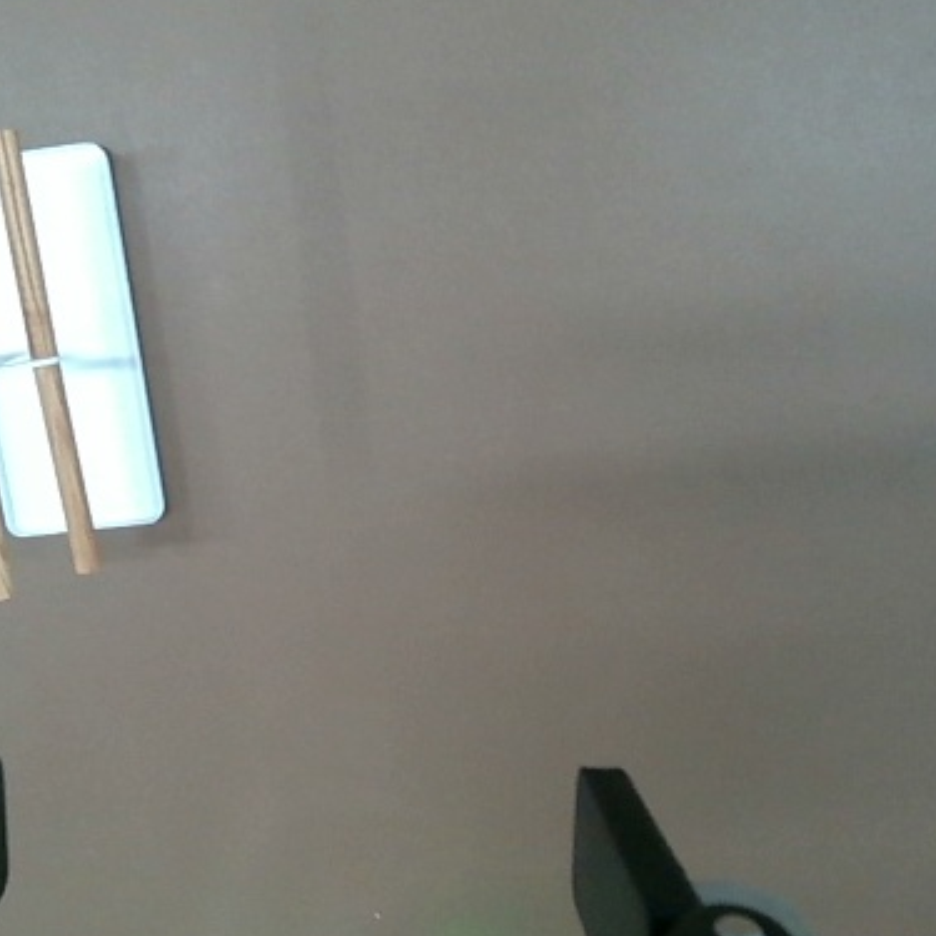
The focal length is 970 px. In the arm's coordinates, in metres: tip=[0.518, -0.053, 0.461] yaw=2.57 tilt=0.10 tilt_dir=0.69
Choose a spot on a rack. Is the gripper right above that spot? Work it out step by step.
Rack: pixel (33, 358)
Where the gripper would land: (357, 423)
Offset right in the image ≈ -0.171 m
Offset up in the image ≈ 0.053 m
Image right, in the arm's axes = (cos(yaw), sin(yaw)) = (cos(2.57), sin(2.57)) = (-0.841, 0.541)
Image up, in the arm's axes = (-sin(yaw), cos(yaw)) = (-0.541, -0.841)
Move = offset right × image right + offset up × image up = -0.171 × (-0.841, 0.541) + 0.053 × (-0.541, -0.841) = (0.115, -0.137) m
Target = tip + move = (0.518, -0.053) + (0.115, -0.137) = (0.633, -0.190) m
Distance to move = √(0.115² + (-0.137)²) = 0.179 m
Lined up (within 0.02 m)? 0.179 ≥ 0.02, so no
